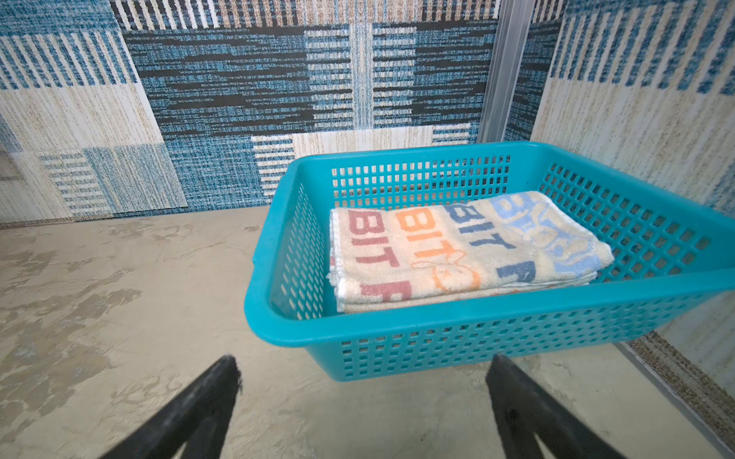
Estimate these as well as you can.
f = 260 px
**Question:** What lateral offset do the fingertips have to make up to be aligned with the towels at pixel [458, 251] in cm? Round it.
**Answer:** Right: 10 centimeters

**Question:** Tell me whether the teal basket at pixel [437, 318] is left or right of the end effector.
**Answer:** Right

**Question:** With 10 centimeters more along my pointing direction, would I still be short of the towels?
**Answer:** Yes

**Question:** So how far away from us is the teal basket in this picture in cm? Round it.
**Answer:** ~13 centimeters

